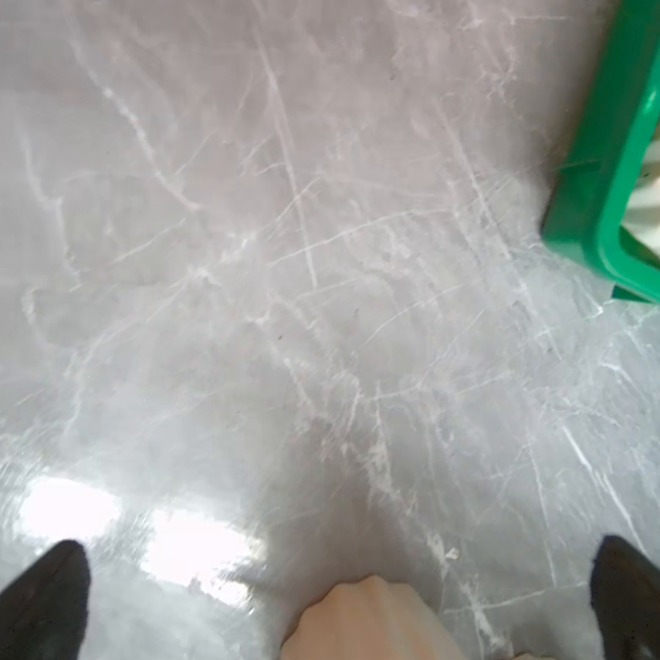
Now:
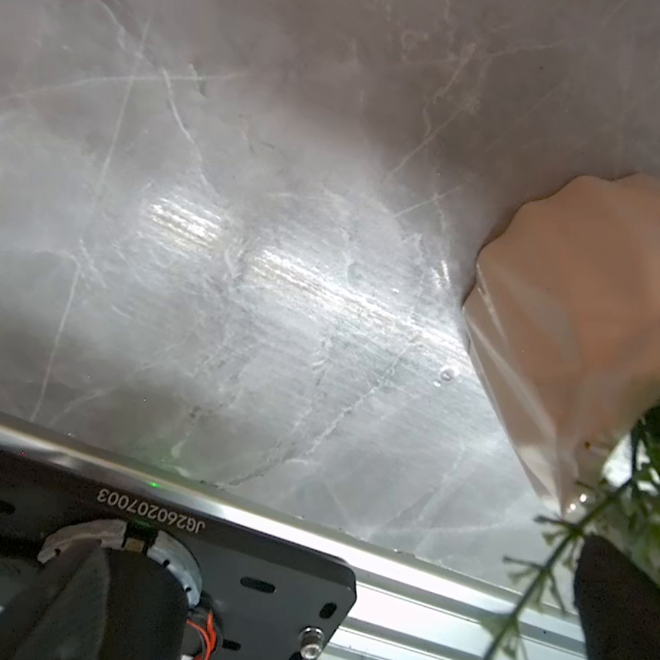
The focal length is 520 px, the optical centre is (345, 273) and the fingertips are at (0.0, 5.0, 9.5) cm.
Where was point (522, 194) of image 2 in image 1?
[304, 601]
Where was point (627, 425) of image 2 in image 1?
out of view
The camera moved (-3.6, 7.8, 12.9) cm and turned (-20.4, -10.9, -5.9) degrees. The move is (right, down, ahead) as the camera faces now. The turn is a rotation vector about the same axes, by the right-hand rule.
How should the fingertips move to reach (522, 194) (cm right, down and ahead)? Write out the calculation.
Same point in image 1: (304, 601)
Lens distortion: small, but non-square pixels can throw off triangulation
Estimated depth ≈ 17.0 cm
Right of the camera ≈ 5.8 cm
Down from the camera ≈ -2.4 cm
From the fingertips = (right, down, depth) - fingertips = (5.8, -2.4, 17.0) - (0.0, 5.0, 9.5) = (5.8, -7.4, 7.5) cm
If I closed now, would that point be between the fingertips? no
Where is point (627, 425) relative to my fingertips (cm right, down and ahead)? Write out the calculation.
Same point in image 1: out of view, so can't triangulate
Estimated depth ≈ 10.6 cm
Right of the camera ≈ 5.8 cm
Down from the camera ≈ 2.9 cm
From the fingertips = (right, down, depth) - fingertips = (5.8, 2.9, 10.6) - (0.0, 5.0, 9.5) = (5.8, -2.1, 1.1) cm
If I closed now, would that point be between the fingertips? no
